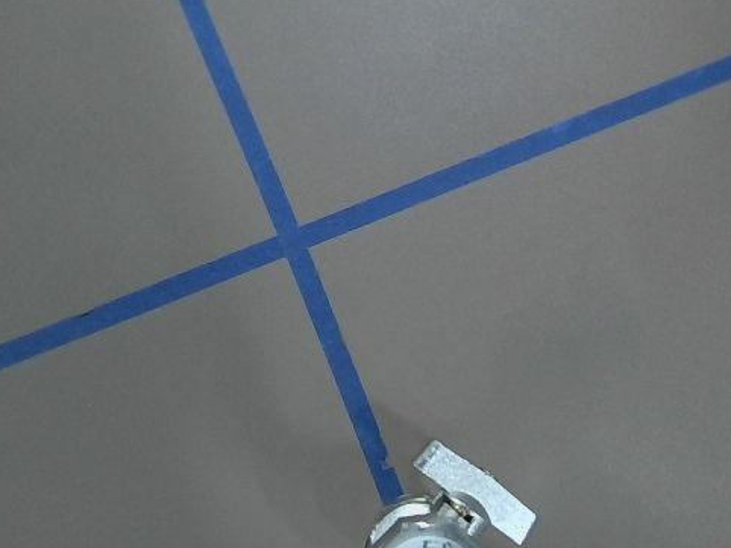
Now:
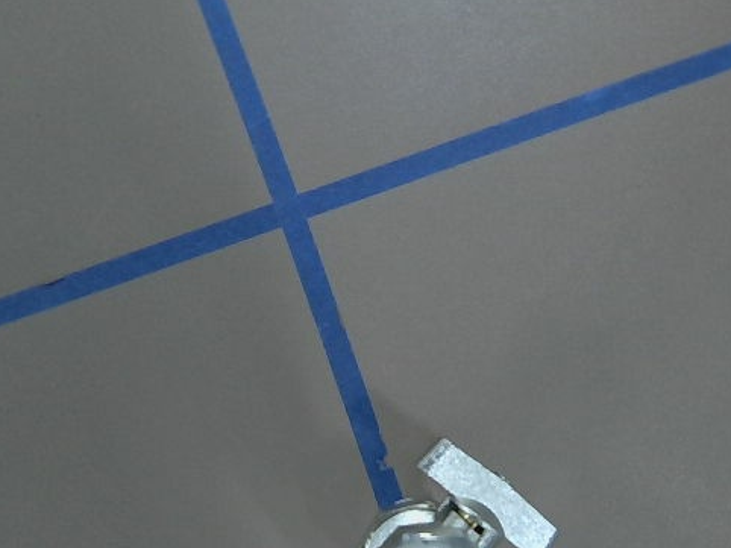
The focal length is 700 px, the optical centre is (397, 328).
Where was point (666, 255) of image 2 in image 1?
[630, 268]
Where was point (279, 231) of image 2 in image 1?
[284, 260]
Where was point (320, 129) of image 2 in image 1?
[317, 168]
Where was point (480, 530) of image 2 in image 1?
[468, 518]
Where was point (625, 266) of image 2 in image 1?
[593, 279]
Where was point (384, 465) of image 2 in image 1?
[386, 465]
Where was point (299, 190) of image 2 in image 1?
[300, 223]
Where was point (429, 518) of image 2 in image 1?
[426, 510]
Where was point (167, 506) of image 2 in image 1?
[194, 508]
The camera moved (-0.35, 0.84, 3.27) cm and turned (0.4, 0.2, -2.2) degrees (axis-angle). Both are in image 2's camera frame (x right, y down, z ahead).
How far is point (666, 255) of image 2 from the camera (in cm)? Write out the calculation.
Same point in image 1: (630, 268)
Lens distortion: small
Without the rotation = (630, 268) rotated by (-0.4, -0.2, 2.2) degrees = (629, 282)
Shift in x = 629 - 666 = -37 px
Pixels from centre = 629 - 397 = 232 px
Depth = (focal length × move right - pixels from centre × move ahead) / shift = (700 × (-0.35) - 232 × 3.27) / (-37) = (-245 - 758.64) / (-37) = -1003.64 / (-37) = 27.1 cm
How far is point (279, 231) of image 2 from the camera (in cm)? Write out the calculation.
Same point in image 1: (284, 260)
Lens distortion: small
Without the rotation = (284, 260) rotated by (-0.4, -0.2, 2.2) degrees = (284, 261)
Shift in y = 261 - 231 = 30 px
Pixels from centre = 261 - 328 = -67 px
Depth = (focal length × move down - pixels from centre × move ahead) / shift = (700 × 0.84 - (-67) × 3.27) / 30 = (588 - (-219.09)) / 30 = 807.09 / 30 = 26.9 cm
